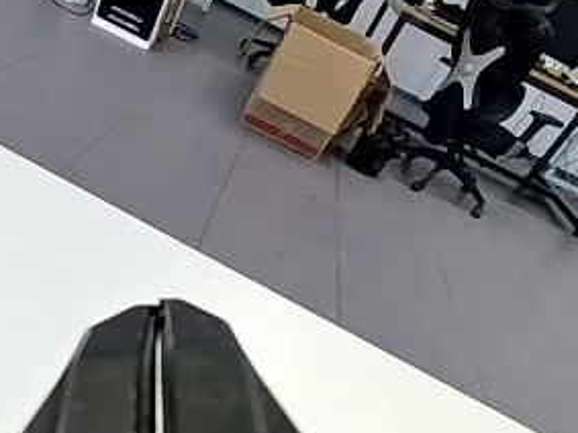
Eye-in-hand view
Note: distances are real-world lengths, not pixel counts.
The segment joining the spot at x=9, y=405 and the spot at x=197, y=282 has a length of 14.8 cm.
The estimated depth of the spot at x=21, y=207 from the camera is 33.0 cm.
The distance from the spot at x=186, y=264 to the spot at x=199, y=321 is 29.6 cm.
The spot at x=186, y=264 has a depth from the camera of 37.3 cm.
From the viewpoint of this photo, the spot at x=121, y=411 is 6.5 cm away.
